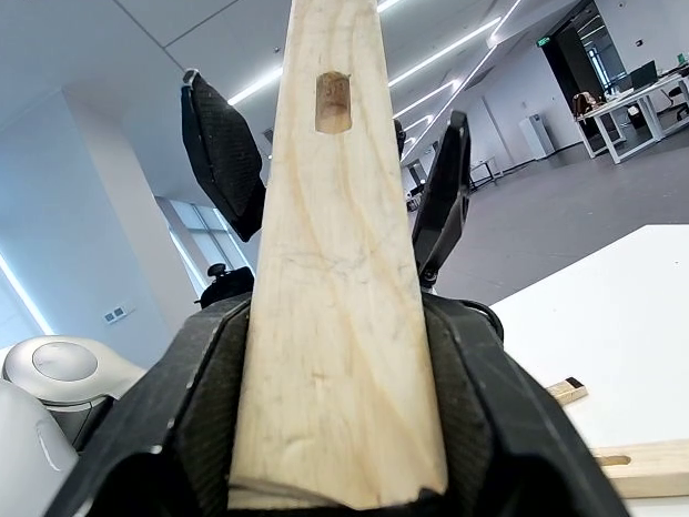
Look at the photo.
<question>Depth ordering question: pixel (661, 354) in front of pixel (442, 442) relative to the camera?</question>
<answer>nope</answer>
<question>Can you see whether pixel (611, 444) or pixel (344, 39) is farther from the camera?</question>
<answer>pixel (611, 444)</answer>
<question>Report the depth value at pixel (621, 253). Use cm. Just the number.</question>
<answer>60.7</answer>
<question>Measure pixel (265, 424) to pixel (621, 253), straight line. Use cm. Just the number.</question>
<answer>74.4</answer>
<question>I'm wondering how far pixel (344, 39) is from pixel (442, 442). Use cm. Just the number.</question>
<answer>12.0</answer>
<question>What depth would a depth sensor at the camera report for pixel (376, 274) in cm? Just the number.</question>
<answer>7.8</answer>
<question>Where along the depth axis is pixel (265, 424), counting from the camera in cm? Just the number.</question>
<answer>6.4</answer>
<question>What's the straight distance from pixel (611, 444) over to pixel (376, 274) in cm? Just the number.</question>
<answer>35.7</answer>
